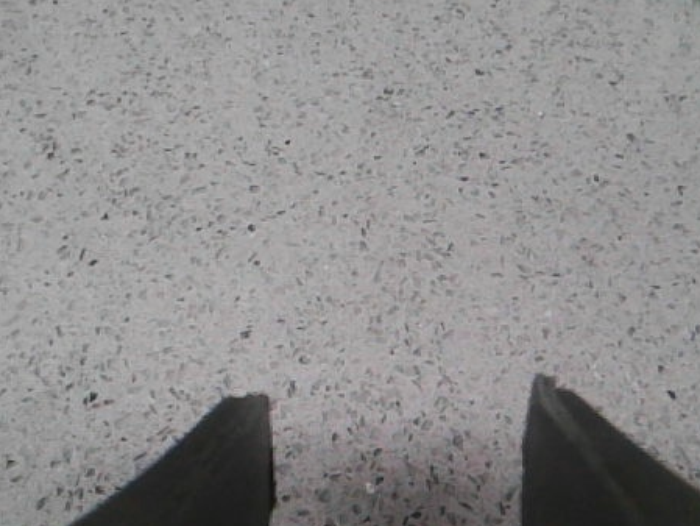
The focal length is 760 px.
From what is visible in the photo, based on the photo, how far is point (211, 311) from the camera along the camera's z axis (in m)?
0.21

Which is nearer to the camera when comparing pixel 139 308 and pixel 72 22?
pixel 139 308

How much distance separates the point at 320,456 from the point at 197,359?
0.135 feet

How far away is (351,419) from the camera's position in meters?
0.19

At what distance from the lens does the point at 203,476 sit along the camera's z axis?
0.09 meters

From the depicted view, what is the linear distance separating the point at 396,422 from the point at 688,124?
13.8cm

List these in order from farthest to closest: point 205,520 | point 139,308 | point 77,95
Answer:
1. point 77,95
2. point 139,308
3. point 205,520

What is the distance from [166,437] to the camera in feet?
0.63

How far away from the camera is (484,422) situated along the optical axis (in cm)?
19.3

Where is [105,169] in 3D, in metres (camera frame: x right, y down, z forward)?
(-0.071, -0.027, 0.229)

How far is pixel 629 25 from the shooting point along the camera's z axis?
0.858 feet

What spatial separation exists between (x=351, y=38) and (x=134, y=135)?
77 mm

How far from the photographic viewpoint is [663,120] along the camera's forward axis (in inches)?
9.49

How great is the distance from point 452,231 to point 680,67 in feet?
0.34

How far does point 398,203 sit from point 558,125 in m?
0.06

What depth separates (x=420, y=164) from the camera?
0.759 ft

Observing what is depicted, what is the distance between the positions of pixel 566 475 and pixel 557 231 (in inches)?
5.16

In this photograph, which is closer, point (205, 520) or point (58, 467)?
point (205, 520)

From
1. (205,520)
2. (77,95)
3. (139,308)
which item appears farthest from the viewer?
(77,95)

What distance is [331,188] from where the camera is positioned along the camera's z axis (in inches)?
8.93

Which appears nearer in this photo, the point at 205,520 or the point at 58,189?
the point at 205,520

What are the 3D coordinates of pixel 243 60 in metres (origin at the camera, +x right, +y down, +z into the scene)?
(-0.034, -0.066, 0.251)

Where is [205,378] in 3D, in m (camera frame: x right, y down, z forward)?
(-0.037, 0.029, 0.198)
